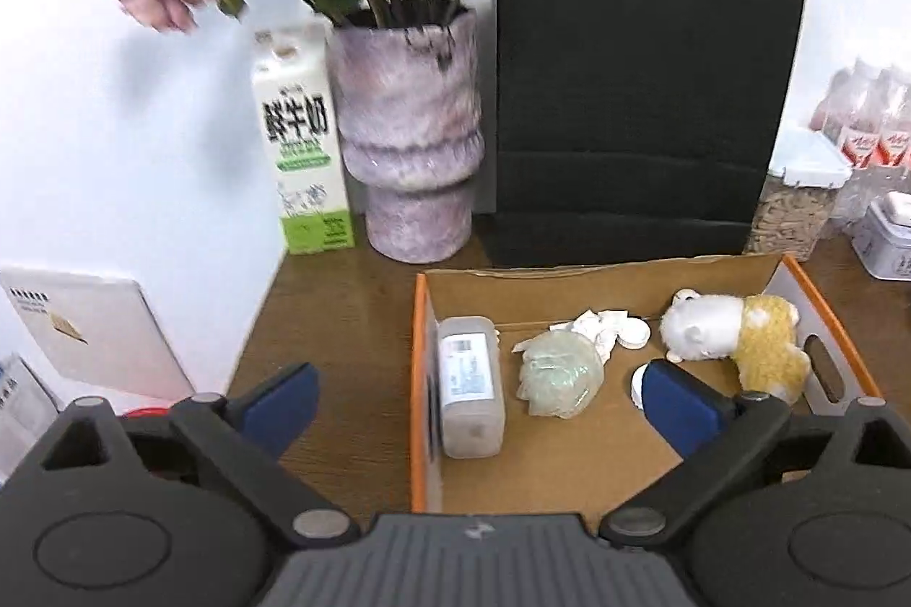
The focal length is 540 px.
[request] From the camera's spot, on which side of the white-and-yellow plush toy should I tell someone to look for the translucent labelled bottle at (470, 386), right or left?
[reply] Left
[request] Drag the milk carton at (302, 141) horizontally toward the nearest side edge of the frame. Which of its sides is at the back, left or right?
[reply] Right
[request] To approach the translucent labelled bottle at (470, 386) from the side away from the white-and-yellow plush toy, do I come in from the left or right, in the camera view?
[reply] Left
